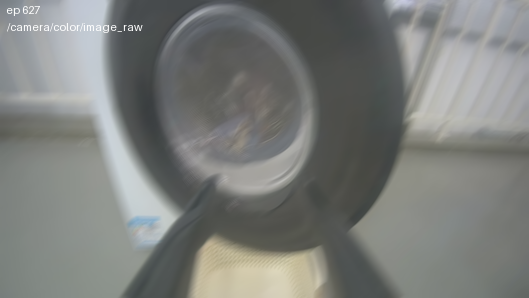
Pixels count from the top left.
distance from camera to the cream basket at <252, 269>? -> 23.3 inches
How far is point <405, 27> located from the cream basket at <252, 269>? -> 68.7 inches
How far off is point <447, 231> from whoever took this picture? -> 31.1 inches
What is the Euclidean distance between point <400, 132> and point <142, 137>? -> 17.5 inches
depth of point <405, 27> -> 52.3 inches
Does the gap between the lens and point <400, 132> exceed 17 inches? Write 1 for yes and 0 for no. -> 0
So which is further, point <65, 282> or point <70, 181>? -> point <70, 181>
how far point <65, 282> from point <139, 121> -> 19.9 inches
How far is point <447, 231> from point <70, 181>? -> 64.6 inches
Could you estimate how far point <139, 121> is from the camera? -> 15.6 inches
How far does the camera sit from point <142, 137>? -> 16.3 inches
